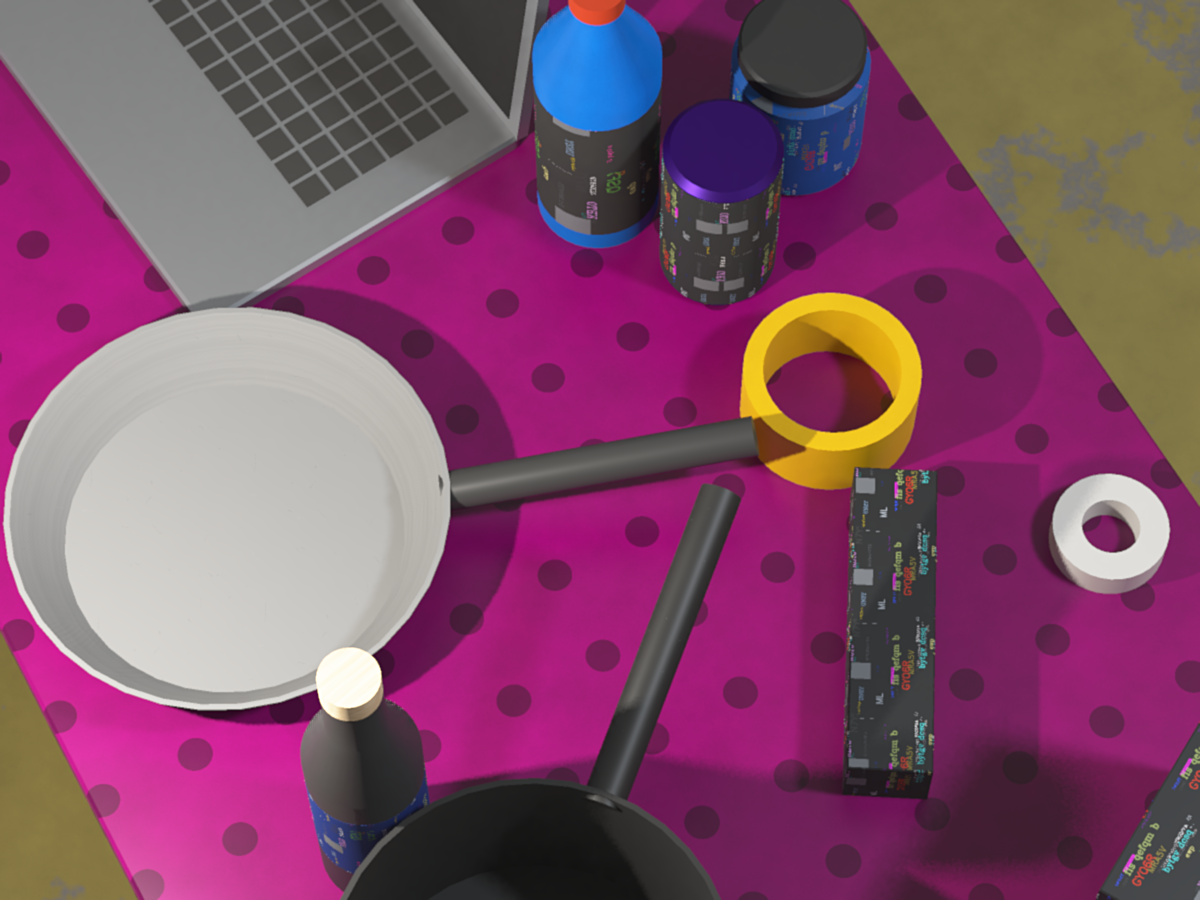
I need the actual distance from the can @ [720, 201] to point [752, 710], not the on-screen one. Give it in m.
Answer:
0.27 metres
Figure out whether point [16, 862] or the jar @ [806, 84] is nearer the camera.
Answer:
the jar @ [806, 84]
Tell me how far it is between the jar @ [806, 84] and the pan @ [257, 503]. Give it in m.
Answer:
0.38 metres
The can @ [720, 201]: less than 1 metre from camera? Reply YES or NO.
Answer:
NO
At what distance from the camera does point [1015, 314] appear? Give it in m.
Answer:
1.97 metres
